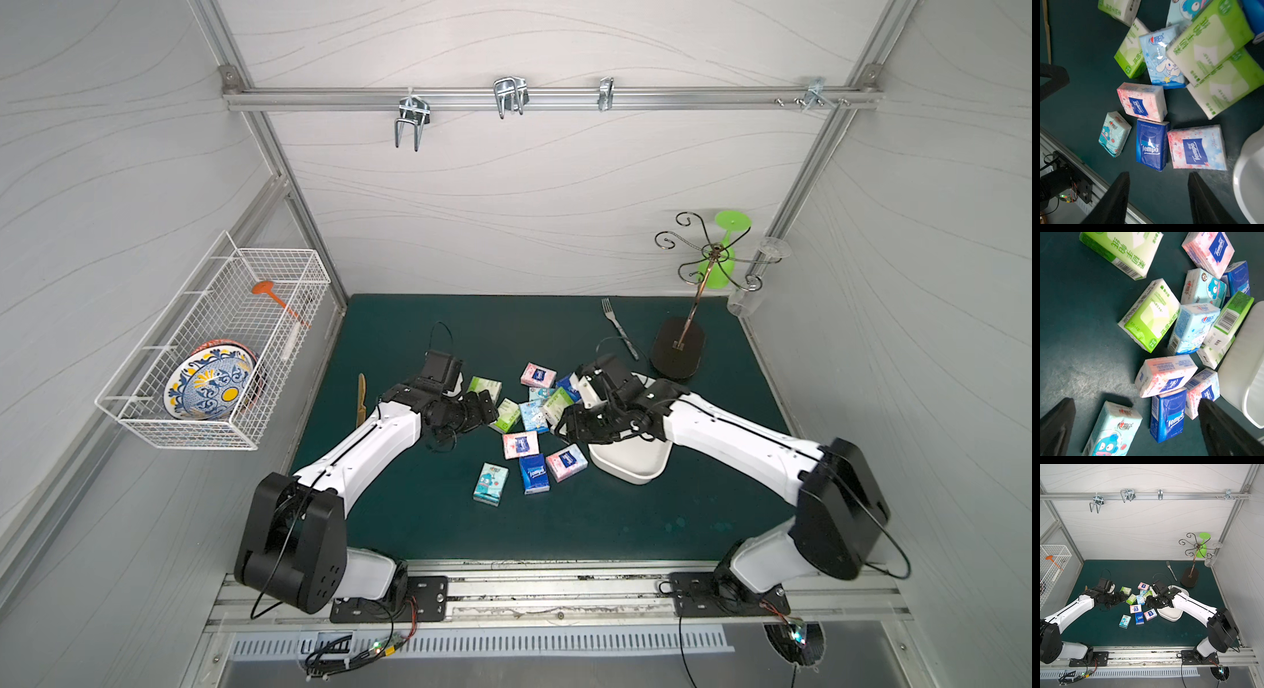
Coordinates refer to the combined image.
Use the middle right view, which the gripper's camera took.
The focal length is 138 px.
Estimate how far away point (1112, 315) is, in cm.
16.9
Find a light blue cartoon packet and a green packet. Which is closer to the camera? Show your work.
Light blue cartoon packet: pixel (1112, 429), depth ≈ 16.6 cm
Green packet: pixel (1121, 241), depth ≈ 13.4 cm
Comparison: 13.4 < 16.6
Answer: green packet
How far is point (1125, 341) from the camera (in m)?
0.183
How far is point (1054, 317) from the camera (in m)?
0.143
